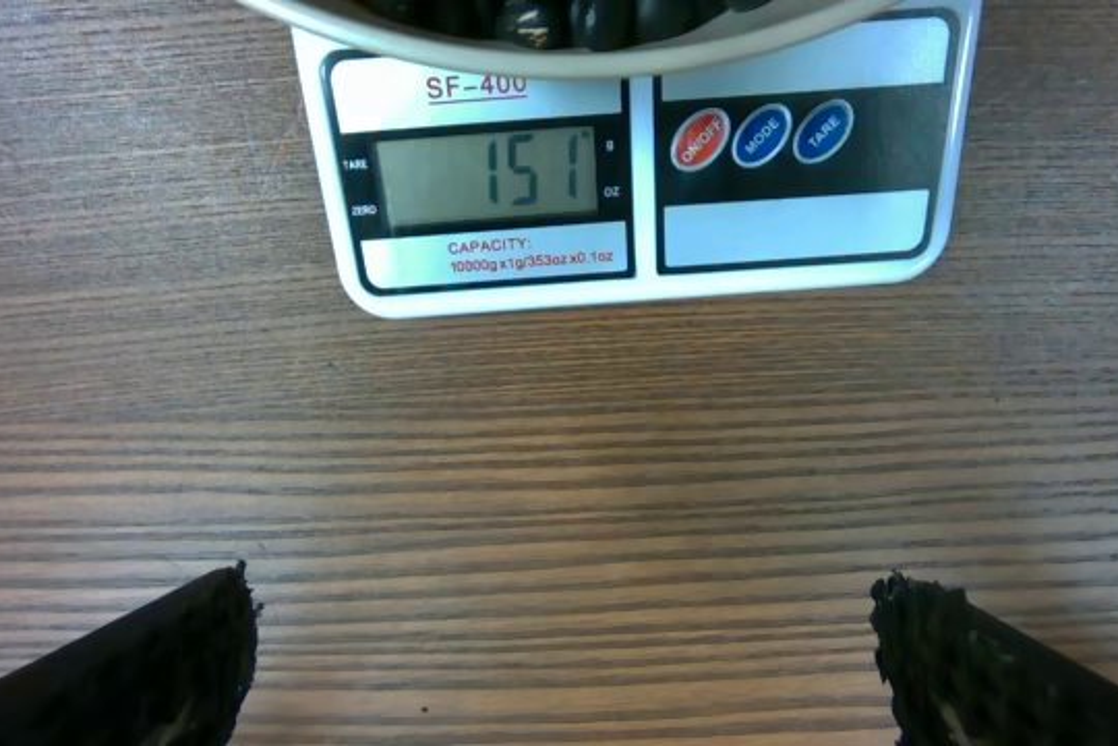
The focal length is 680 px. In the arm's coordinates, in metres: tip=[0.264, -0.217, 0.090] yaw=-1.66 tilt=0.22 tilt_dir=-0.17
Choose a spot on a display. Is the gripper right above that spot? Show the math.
Display: pixel (499, 175)
Spot straight below the gripper: (573, 408)
Error right in the image ≈ -0.018 m
Error up in the image ≈ 0.063 m
Image right, in the arm's axes = (cos(yaw), sin(yaw)) = (cos(-1.66), sin(-1.66)) = (-0.089, -0.996)
Image up, in the arm's axes = (-sin(yaw), cos(yaw)) = (0.996, -0.089)
Move = error right · image right + error up · image up = -0.018 · (-0.089, -0.996) + 0.063 · (0.996, -0.089) = (0.064, 0.012) m
New position = tip + move = (0.264, -0.217) + (0.064, 0.012) = (0.328, -0.205) m
Length of the move = √(0.064² + 0.012²) = 0.065 m
Lined up (within 0.02 m)? 0.065 ≥ 0.02, so no
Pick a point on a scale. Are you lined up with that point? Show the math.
Scale: pixel (752, 175)
Spot straight below the gripper: (573, 408)
Error right in the image ≈ 0.041 m
Error up in the image ≈ 0.064 m
Image right, in the arm's axes = (cos(yaw), sin(yaw)) = (cos(-1.66), sin(-1.66)) = (-0.089, -0.996)
Image up, in the arm's axes = (-sin(yaw), cos(yaw)) = (0.996, -0.089)
Move = error right · image right + error up · image up = 0.041 · (-0.089, -0.996) + 0.064 · (0.996, -0.089) = (0.060, -0.047) m
New position = tip + move = (0.264, -0.217) + (0.060, -0.047) = (0.324, -0.264) m
Length of the move = √(0.060² + (-0.047)²) = 0.076 m
Lined up (within 0.02 m)? 0.076 ≥ 0.02, so no
